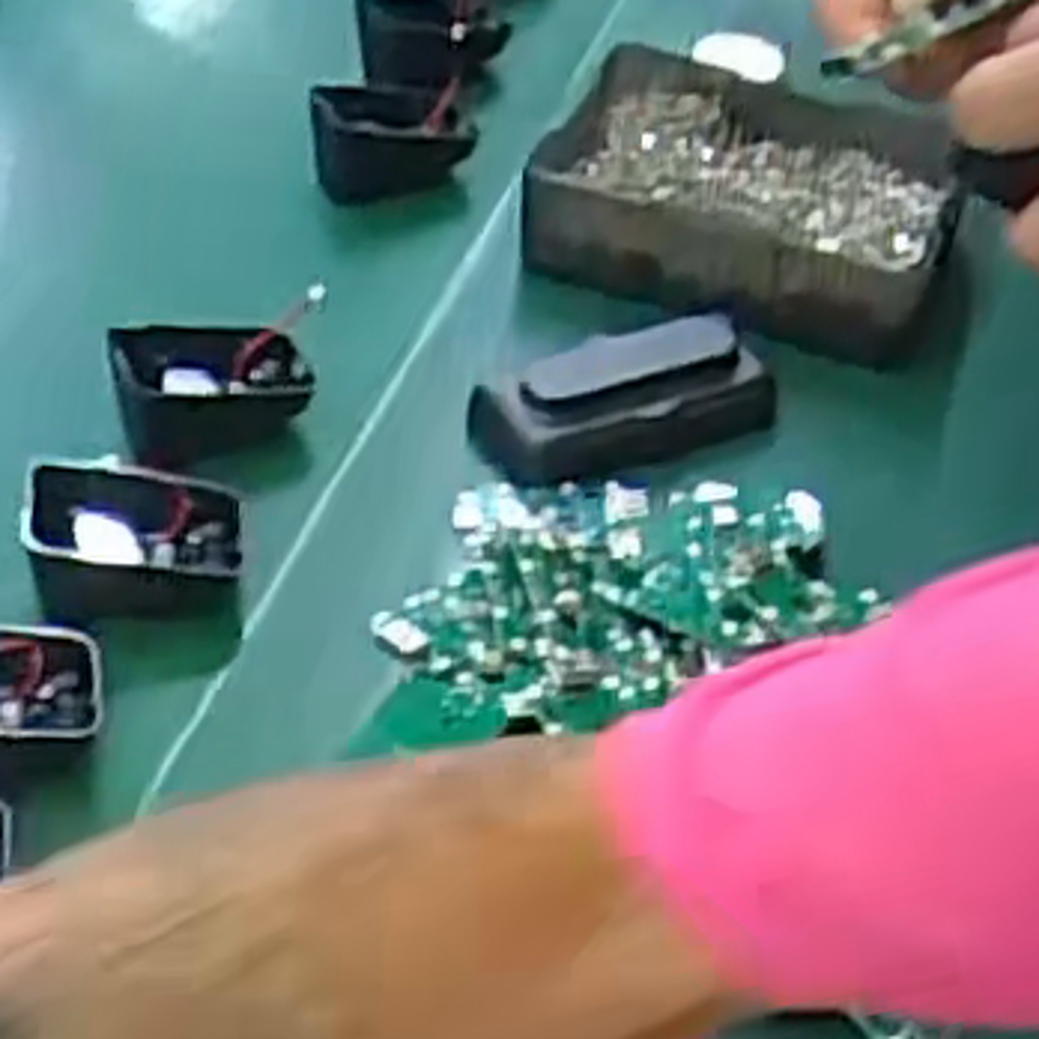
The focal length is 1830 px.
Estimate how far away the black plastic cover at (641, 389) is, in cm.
64.5
